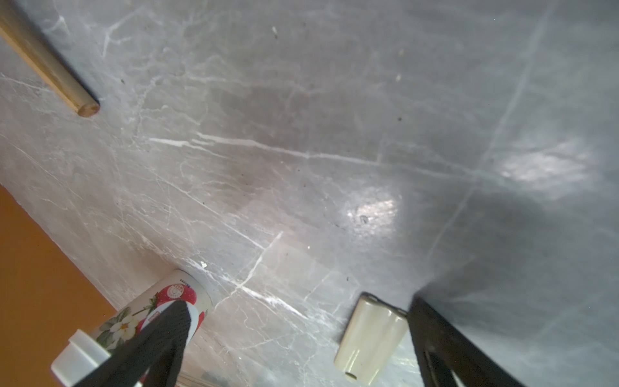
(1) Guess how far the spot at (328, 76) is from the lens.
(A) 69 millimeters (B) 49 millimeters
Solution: (A) 69 millimeters
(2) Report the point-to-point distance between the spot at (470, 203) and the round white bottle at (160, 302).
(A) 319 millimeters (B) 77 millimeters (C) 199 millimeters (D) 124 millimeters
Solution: (C) 199 millimeters
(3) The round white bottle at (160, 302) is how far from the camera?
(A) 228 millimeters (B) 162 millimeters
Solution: (B) 162 millimeters
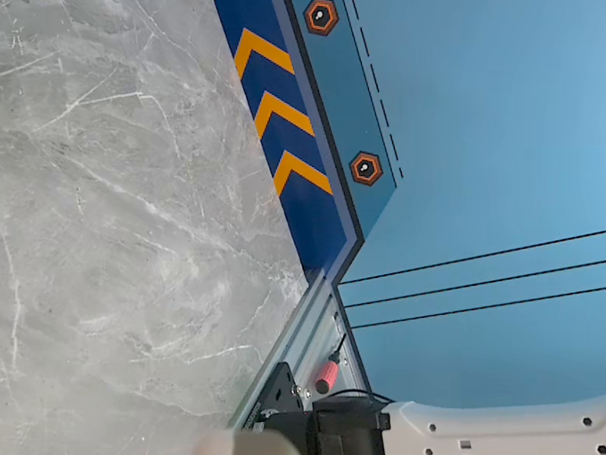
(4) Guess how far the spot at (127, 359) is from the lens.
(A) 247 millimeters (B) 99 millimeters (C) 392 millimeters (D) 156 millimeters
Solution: (C) 392 millimeters
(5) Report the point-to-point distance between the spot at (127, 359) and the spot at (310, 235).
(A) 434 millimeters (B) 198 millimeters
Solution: (A) 434 millimeters
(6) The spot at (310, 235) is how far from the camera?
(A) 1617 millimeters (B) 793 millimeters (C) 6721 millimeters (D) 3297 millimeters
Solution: (B) 793 millimeters
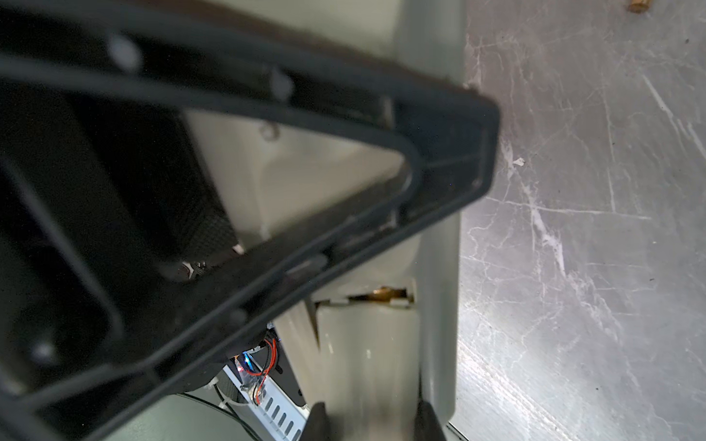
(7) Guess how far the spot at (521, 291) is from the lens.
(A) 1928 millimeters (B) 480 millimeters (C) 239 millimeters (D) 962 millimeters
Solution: (C) 239 millimeters
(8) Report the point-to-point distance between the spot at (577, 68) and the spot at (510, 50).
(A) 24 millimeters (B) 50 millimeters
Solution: (B) 50 millimeters
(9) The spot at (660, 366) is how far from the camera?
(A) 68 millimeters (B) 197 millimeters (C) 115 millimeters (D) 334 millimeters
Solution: (B) 197 millimeters
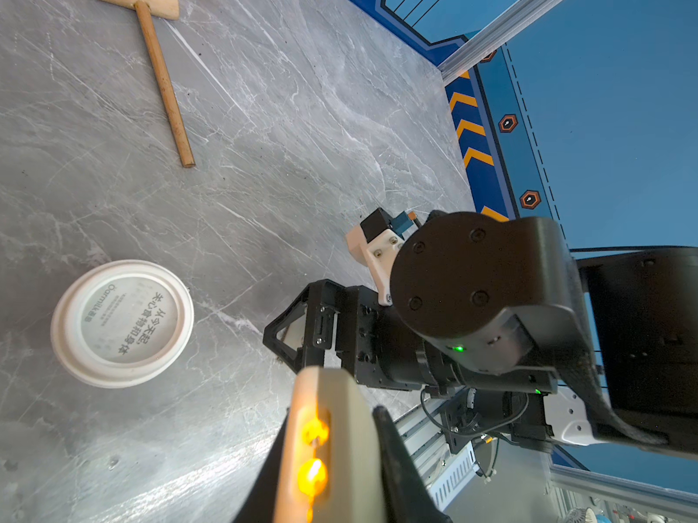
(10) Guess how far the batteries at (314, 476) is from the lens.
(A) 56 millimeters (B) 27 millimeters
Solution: (A) 56 millimeters
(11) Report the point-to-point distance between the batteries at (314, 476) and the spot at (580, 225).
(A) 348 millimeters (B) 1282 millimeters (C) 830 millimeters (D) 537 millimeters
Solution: (C) 830 millimeters
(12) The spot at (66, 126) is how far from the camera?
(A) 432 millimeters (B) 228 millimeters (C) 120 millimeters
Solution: (B) 228 millimeters
